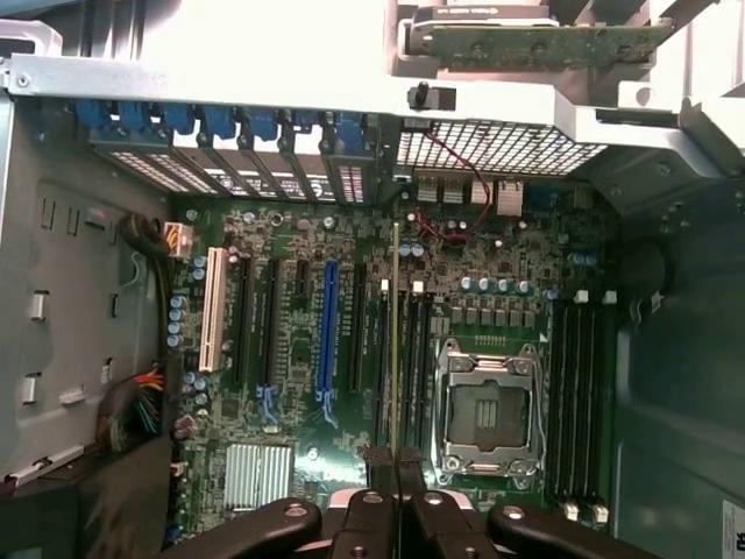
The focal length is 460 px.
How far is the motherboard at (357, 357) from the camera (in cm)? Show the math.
Physical size ≈ 30.9 cm
Edges: (183, 362), (614, 350)
Size in pixels = √((614 - 183)² + (362 - 350)²) = 431 px
Distance = focal length · physical size / size in pixels = 460 · 30.9 / 431 = 33.0 cm
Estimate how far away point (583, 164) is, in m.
0.273
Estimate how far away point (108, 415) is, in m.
0.258
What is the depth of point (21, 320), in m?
0.202
